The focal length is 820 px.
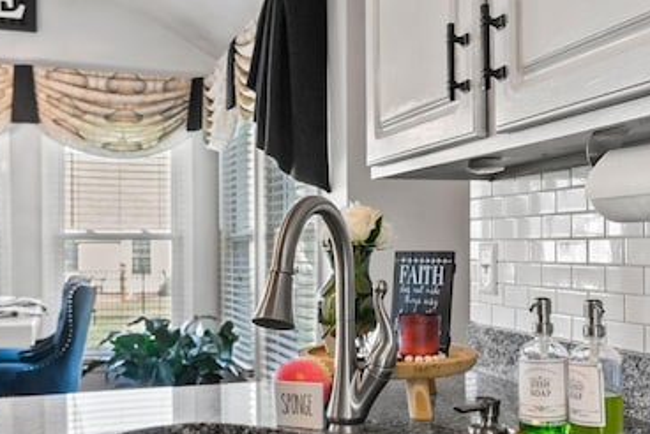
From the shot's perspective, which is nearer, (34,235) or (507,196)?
(507,196)

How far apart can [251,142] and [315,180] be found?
76.4 inches

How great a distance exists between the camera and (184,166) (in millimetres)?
5984

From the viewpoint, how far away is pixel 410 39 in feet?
4.78

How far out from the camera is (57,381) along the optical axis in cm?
377

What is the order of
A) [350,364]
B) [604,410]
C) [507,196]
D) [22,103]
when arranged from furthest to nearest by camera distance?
[22,103]
[507,196]
[350,364]
[604,410]

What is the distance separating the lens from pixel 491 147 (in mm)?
1259

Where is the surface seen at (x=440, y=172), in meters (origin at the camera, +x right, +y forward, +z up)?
(0.24, 1.65, 0.09)

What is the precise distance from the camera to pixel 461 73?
1.29 m

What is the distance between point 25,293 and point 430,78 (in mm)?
4831

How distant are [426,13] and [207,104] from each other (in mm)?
4354

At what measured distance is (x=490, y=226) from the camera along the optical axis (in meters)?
1.92

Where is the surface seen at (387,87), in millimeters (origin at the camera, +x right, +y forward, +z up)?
(119, 1550, 246)

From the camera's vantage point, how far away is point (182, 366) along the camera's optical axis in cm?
470

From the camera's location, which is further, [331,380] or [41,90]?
[41,90]

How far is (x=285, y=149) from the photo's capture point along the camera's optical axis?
3.31 meters

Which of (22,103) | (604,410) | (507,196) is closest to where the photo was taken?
(604,410)

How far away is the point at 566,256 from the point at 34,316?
2757mm

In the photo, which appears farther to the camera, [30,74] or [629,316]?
[30,74]

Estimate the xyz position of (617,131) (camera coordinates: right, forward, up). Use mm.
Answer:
(391, 1087, 114)

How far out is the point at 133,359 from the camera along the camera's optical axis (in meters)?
4.86

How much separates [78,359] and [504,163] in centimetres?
284

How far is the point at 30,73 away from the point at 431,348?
4.73 metres
